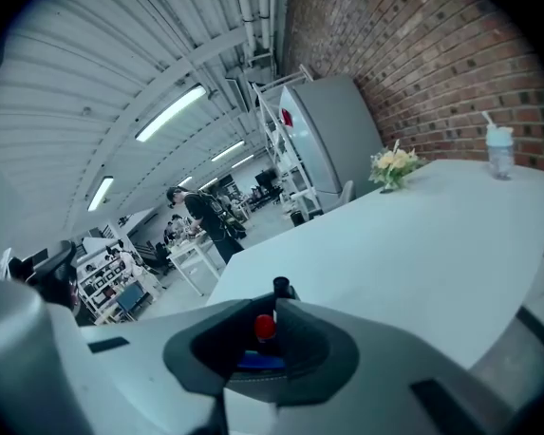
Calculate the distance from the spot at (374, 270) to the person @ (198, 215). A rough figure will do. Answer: It's about 1.8 m.
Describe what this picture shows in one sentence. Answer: A wide-angle, tilted view from a gripper shows a white table with flowers and a cup on it, in a workshop-like room with a brick wall and people in the background.
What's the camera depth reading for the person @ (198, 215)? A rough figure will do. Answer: Estimated at 1.6 m.
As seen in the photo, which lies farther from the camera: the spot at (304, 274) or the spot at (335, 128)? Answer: It's the spot at (335, 128).
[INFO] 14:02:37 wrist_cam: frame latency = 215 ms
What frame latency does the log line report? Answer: 215 ms
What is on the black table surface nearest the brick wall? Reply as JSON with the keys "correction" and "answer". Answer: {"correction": "The table surface is white, not black.", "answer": "A bunch of flowers and a cup"}
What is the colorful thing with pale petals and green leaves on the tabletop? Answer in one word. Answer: Flowers
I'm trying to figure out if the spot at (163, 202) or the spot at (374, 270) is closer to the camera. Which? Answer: The spot at (374, 270).
